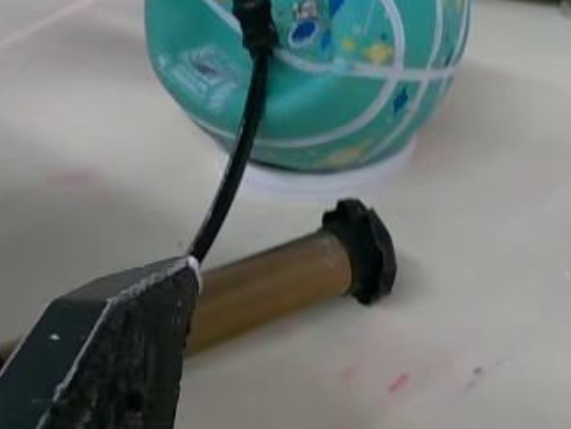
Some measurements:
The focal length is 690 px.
**Question:** Report the depth value at the point at <478, 371>. Use centimeters. Answer in a sentence.
**Answer:** From the lens, the point at <478, 371> is about 25.7 cm away.

**Question:** Report the depth value at the point at <167, 417>. Use centimeters. Answer in a sentence.
**Answer:** From the lens, the point at <167, 417> is about 9.1 cm away.

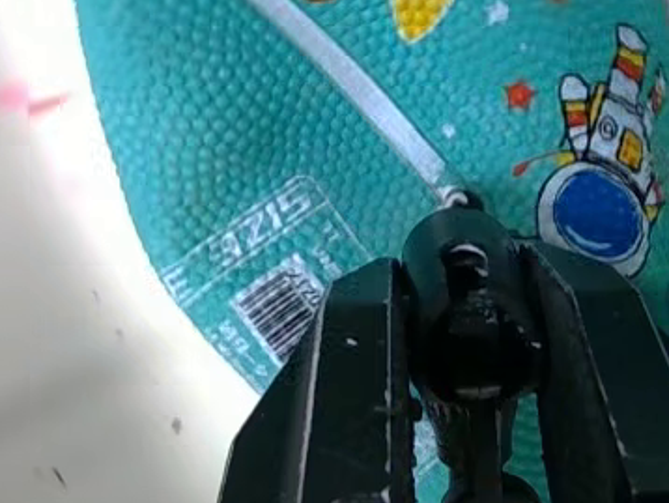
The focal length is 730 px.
**Question:** Report the depth value at the point at <99, 79>. Use centimeters. Answer in a sentence.
**Answer:** From the lens, the point at <99, 79> is about 11.1 cm away.

**Question:** Report the depth value at the point at <355, 404>. Use centimeters. Answer in a sentence.
**Answer:** From the lens, the point at <355, 404> is about 6.7 cm away.

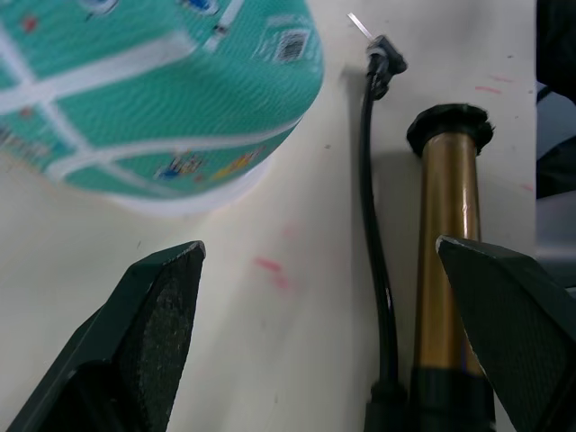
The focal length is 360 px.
**Question:** Report the depth value at the point at <57, 65>. Use centimeters. Answer in a sentence.
**Answer:** From the lens, the point at <57, 65> is about 9.0 cm away.

**Question:** Report the depth value at the point at <270, 184>. Use centimeters. Answer in a sentence.
**Answer:** From the lens, the point at <270, 184> is about 20.5 cm away.

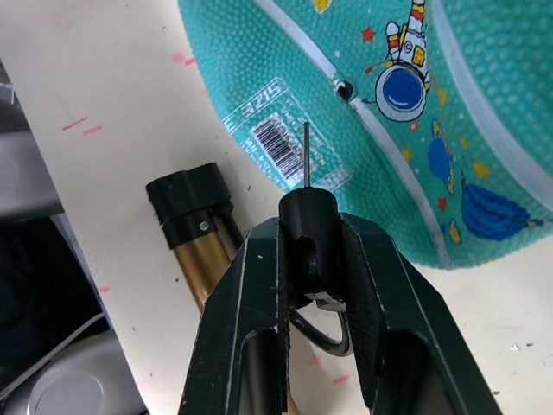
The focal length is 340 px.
**Question:** Report the depth value at the point at <93, 156>. Use centimeters. Answer in a sentence.
**Answer:** From the lens, the point at <93, 156> is about 23.8 cm away.

**Question:** Report the depth value at the point at <277, 284>. Use centimeters. Answer in a sentence.
**Answer:** From the lens, the point at <277, 284> is about 6.7 cm away.

